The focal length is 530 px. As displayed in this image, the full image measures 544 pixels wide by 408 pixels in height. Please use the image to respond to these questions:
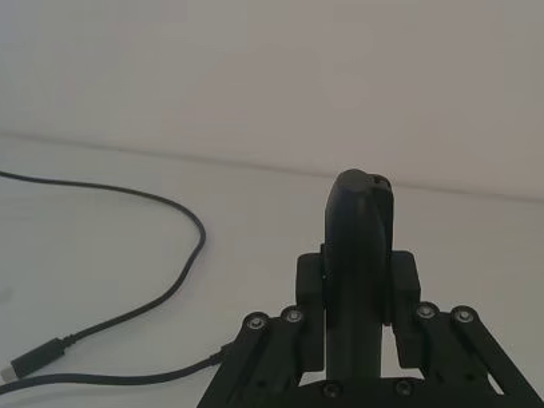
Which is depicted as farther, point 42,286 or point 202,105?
point 202,105

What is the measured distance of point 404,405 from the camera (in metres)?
0.11

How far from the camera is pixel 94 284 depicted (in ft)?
1.29

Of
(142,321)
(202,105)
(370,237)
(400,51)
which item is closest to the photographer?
(370,237)

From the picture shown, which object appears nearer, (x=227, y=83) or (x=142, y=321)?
(x=142, y=321)

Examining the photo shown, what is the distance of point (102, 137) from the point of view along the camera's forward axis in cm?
64.1

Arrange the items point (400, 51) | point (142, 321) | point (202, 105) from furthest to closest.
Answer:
point (202, 105), point (400, 51), point (142, 321)

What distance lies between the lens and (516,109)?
1.447ft

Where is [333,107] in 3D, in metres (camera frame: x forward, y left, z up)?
(0.512, -0.061, 0.095)

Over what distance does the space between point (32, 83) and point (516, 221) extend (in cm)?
55.5

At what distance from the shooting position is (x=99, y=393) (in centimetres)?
30.7

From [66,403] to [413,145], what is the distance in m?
0.35

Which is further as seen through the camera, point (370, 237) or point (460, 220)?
point (460, 220)

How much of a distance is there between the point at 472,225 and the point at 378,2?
0.682ft

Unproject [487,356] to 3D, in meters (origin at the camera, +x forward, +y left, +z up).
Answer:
(0.129, -0.054, -0.038)

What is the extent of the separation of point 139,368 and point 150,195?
0.668 ft

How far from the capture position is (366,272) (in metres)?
0.15

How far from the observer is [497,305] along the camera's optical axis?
1.068 feet

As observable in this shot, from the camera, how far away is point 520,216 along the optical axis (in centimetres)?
41.2

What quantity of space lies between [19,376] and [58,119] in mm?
410

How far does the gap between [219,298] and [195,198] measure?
5.71 inches

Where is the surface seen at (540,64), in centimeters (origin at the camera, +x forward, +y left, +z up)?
(41.4, -22.7, 11.7)

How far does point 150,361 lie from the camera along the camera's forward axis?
323mm
